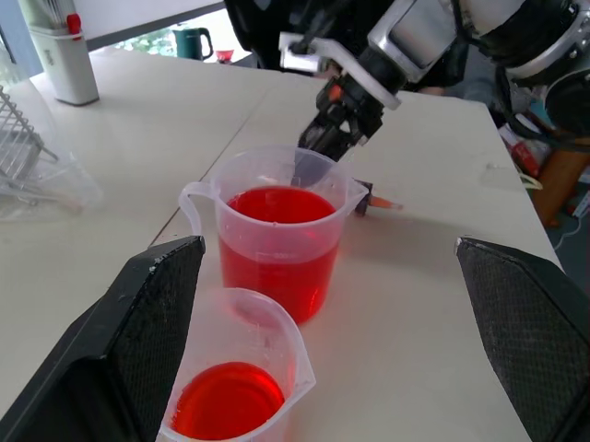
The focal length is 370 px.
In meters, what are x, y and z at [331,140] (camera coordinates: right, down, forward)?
(0.031, -0.071, 0.312)

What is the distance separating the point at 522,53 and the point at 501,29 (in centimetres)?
2.7

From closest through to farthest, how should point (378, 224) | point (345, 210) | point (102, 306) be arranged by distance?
point (102, 306) < point (345, 210) < point (378, 224)

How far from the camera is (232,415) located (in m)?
0.211

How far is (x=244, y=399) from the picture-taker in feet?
0.718

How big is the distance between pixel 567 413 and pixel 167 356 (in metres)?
0.073

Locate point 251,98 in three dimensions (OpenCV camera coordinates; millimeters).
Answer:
(-74, -211, 611)

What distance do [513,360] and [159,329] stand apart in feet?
0.239

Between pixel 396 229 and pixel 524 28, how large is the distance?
19.5cm

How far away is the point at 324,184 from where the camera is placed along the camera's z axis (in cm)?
27.1

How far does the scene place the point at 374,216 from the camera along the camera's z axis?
0.382 m

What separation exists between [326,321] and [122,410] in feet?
0.767

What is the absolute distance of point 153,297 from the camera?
69mm

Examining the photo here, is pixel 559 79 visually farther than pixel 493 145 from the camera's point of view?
No

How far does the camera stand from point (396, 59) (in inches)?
10.96

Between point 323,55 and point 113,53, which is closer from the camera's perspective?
point 323,55

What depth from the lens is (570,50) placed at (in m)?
0.263

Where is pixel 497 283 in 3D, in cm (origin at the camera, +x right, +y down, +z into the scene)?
(4.5, 1.3, 8.0)

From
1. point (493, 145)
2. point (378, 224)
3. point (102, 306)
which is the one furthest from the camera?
point (493, 145)

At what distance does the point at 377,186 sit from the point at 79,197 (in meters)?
0.322

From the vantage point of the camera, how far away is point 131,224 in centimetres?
34.8

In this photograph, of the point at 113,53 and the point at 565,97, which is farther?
the point at 113,53

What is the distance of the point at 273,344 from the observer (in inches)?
8.05
